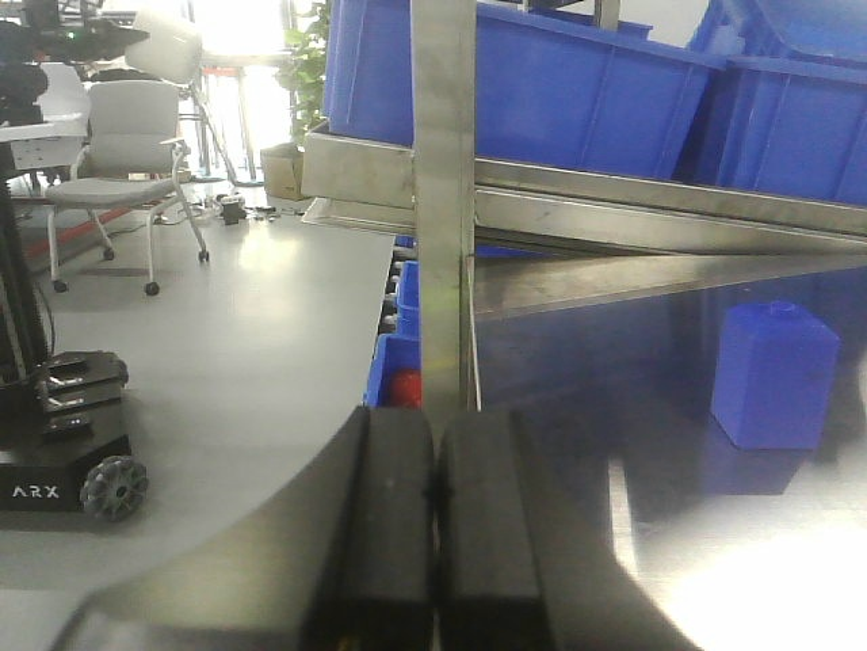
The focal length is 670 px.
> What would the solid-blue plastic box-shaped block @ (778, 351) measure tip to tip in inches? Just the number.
3.2
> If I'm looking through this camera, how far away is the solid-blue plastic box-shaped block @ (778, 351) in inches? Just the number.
13.9
